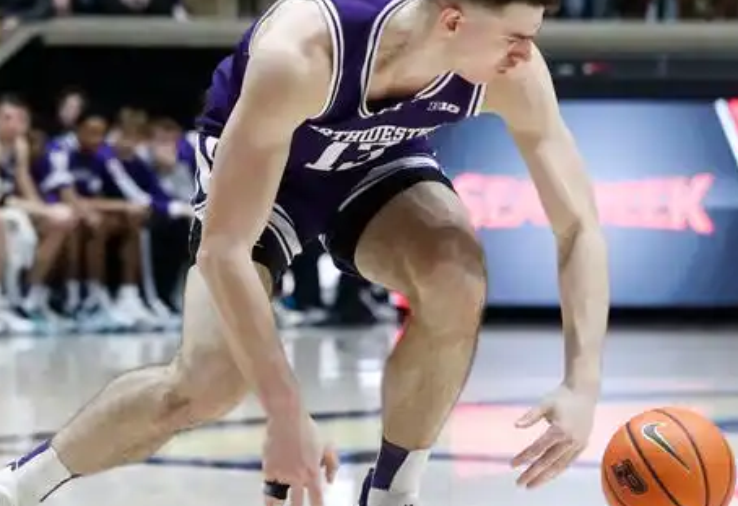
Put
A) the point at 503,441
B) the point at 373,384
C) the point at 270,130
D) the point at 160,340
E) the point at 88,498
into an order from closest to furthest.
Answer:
1. the point at 270,130
2. the point at 88,498
3. the point at 503,441
4. the point at 373,384
5. the point at 160,340

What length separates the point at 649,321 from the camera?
1744cm

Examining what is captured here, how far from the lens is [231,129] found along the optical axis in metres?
4.33

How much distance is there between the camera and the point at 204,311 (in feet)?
16.0

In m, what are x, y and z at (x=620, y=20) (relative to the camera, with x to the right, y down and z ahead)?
(2.23, -2.07, 19.15)

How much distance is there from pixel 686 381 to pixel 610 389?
804 millimetres

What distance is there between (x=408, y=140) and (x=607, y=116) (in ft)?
39.5

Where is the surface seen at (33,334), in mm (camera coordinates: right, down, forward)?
(-2521, 610, 16126)

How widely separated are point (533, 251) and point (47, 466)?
1194 centimetres

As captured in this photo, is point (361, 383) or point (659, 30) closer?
point (361, 383)

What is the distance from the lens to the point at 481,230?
16.7 meters

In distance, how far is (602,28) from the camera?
19.0 meters

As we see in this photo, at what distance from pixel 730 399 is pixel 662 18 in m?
9.43

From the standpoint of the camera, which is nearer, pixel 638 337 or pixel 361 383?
pixel 361 383

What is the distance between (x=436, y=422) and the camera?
5.11 m

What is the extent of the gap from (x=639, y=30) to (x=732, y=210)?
277cm

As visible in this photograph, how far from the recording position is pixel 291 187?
5.12 m

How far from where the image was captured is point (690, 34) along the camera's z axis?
1894 centimetres

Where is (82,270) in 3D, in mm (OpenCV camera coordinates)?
(-2361, 147, 17678)

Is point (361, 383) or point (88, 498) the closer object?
point (88, 498)

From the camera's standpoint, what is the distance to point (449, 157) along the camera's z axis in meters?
16.9

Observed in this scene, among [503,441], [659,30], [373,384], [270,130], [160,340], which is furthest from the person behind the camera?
[659,30]

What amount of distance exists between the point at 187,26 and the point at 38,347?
5463mm
